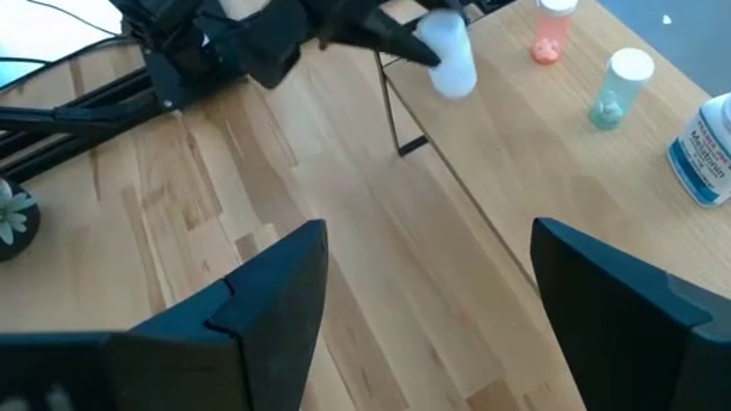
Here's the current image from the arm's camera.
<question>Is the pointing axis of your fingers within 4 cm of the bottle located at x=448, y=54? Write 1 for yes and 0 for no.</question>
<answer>1</answer>
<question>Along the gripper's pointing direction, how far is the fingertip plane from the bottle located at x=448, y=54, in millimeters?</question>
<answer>About 215 mm.</answer>
